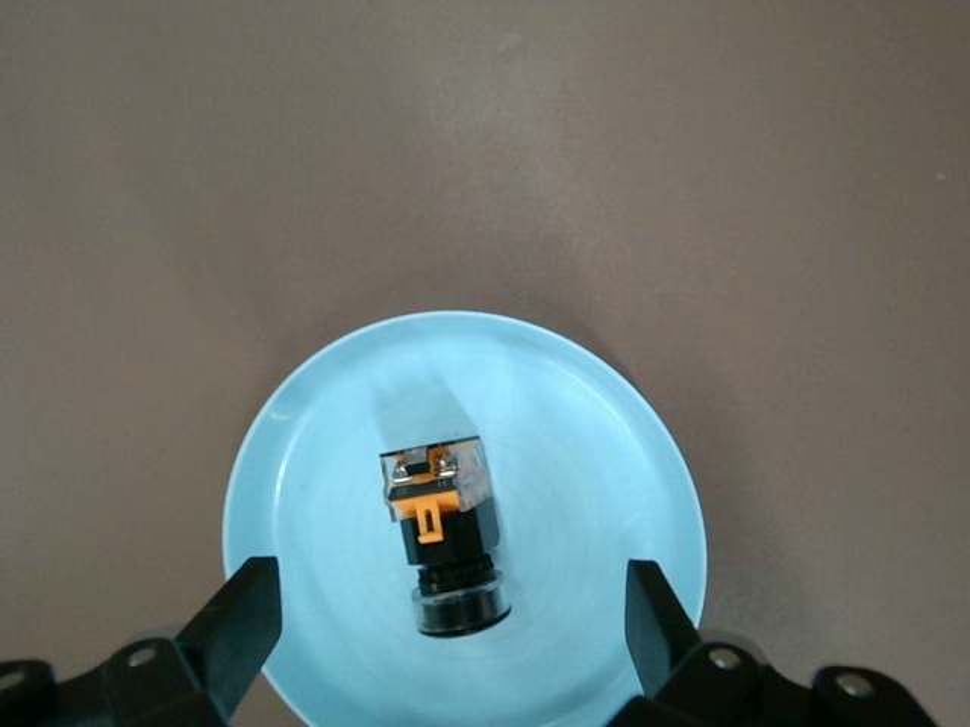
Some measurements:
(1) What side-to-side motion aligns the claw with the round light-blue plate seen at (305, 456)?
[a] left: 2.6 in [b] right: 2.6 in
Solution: a
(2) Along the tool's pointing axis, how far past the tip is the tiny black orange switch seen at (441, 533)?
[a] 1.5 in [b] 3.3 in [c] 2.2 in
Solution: a
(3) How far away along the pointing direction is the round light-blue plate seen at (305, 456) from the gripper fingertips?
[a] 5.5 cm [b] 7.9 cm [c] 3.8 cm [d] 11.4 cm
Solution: b
